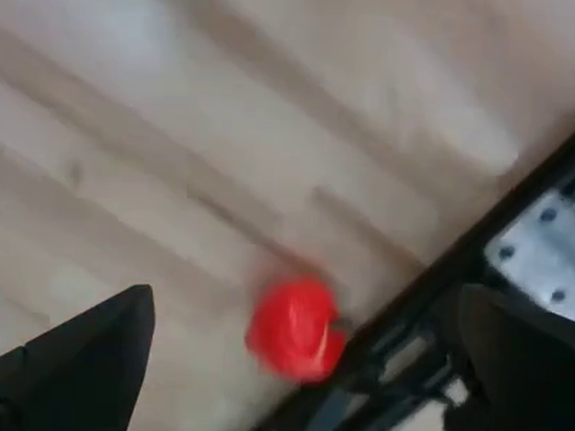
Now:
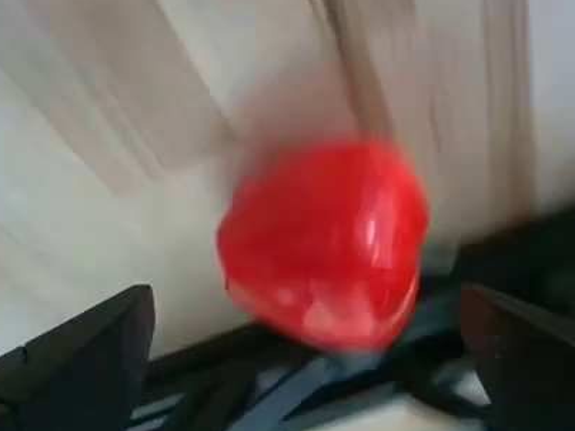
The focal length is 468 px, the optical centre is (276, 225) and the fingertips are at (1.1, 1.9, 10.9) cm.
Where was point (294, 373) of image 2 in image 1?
[324, 400]
